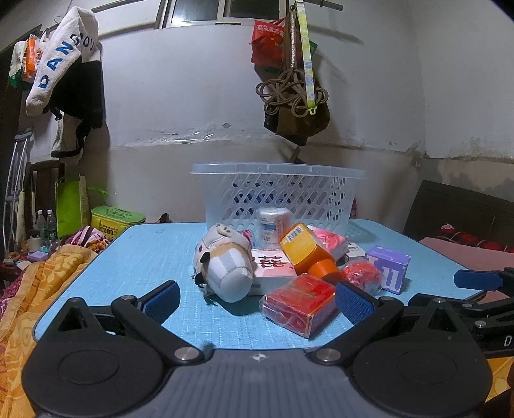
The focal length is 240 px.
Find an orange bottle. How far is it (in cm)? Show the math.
Position in the image: (308, 251)
Edges: (295, 271), (324, 247)
Span in the image = √((324 - 295)² + (271 - 247)²) = 38 px
Physical span ≈ 3.9 cm
Depth = focal length · physical span / span in the image = 240 · 3.9 / 38 = 24.6 cm
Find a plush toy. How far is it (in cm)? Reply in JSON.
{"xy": [225, 264], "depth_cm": 20.1}
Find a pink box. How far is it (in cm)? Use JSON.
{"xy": [273, 270], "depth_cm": 24.2}
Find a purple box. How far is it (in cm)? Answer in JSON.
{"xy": [389, 267], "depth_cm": 23.7}
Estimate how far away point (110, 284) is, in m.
0.242
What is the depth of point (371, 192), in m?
1.219
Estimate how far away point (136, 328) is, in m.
0.070
